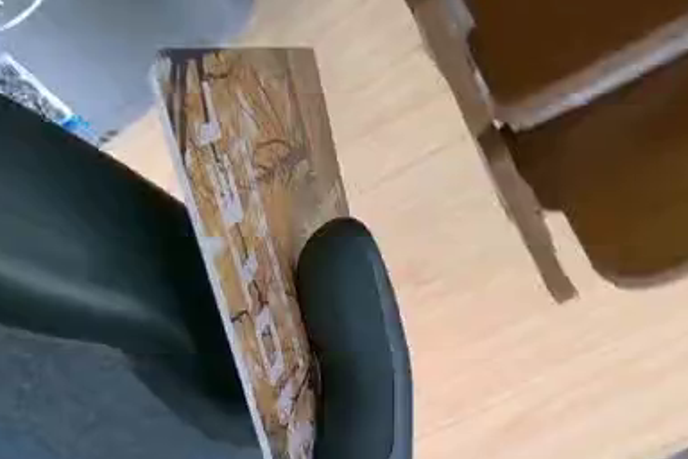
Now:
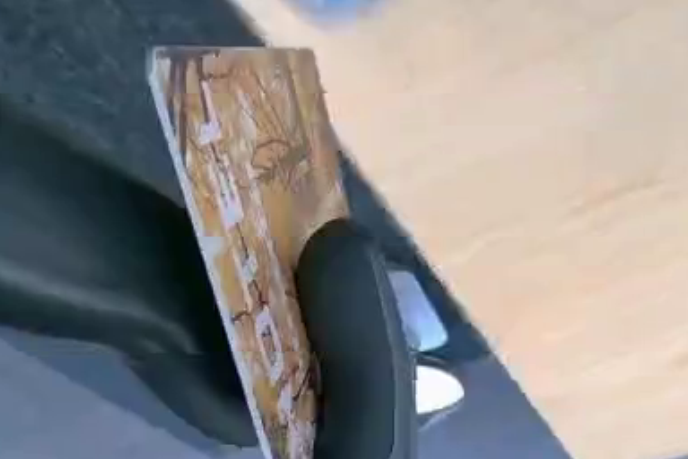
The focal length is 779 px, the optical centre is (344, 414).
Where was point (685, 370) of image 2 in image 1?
[514, 435]
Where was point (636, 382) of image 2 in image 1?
[470, 449]
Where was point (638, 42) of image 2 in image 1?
[374, 165]
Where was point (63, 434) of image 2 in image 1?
out of view
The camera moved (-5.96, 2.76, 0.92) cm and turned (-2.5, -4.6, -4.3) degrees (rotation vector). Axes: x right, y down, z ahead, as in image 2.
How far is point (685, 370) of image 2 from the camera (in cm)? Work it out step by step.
In image 1: (514, 435)
Lens distortion: small
Without the rotation = (514, 435) rotated by (2.5, 4.6, 4.3) degrees = (580, 416)
Parallax in x = 580 − 685 = -105 px
Pixels from centre = 580 − 344 = 236 px
Depth = (focal length × move right − pixels from centre × move ahead) / parallax = (779 × (-5.96) − 236 × 0.92) / (-105) = (-4642.84 − 217.12) / (-105) = -4859.96 / (-105) = 46.3 cm
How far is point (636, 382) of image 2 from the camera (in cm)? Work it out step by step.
In image 1: (470, 449)
Lens distortion: small
Without the rotation = (470, 449) rotated by (2.5, 4.6, 4.3) degrees = (533, 427)
Parallax in x = 533 − 636 = -103 px
Pixels from centre = 533 − 344 = 189 px
Depth = (focal length × move right − pixels from centre × move ahead) / parallax = (779 × (-5.96) − 189 × 0.92) / (-103) = (-4642.84 − 173.88) / (-103) = -4816.72 / (-103) = 46.8 cm
